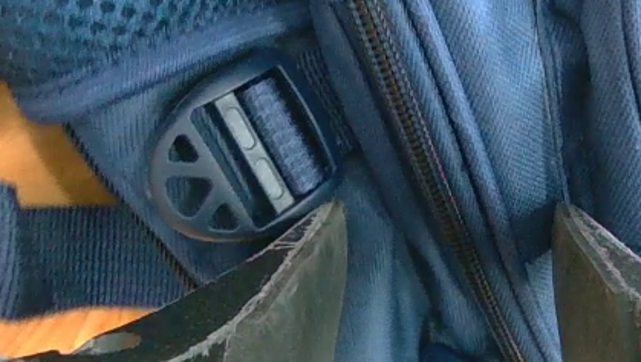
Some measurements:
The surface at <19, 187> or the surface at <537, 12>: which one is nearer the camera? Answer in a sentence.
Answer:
Comparing the surface at <19, 187> and the surface at <537, 12>, the smaller distance from the camera belongs to the surface at <537, 12>.
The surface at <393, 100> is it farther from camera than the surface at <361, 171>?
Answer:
No
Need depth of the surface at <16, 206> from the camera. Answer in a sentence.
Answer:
Seen from the camera, the surface at <16, 206> lies at a depth of 12 cm.
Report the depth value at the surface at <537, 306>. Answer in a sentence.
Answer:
The distance between the camera and the surface at <537, 306> comes out to 14 cm.
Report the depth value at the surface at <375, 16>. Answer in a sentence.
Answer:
The camera sees the surface at <375, 16> at a depth of 12 cm.
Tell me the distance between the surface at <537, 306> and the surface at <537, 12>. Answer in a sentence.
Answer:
Between the surface at <537, 306> and the surface at <537, 12>, the distance is 6 cm.
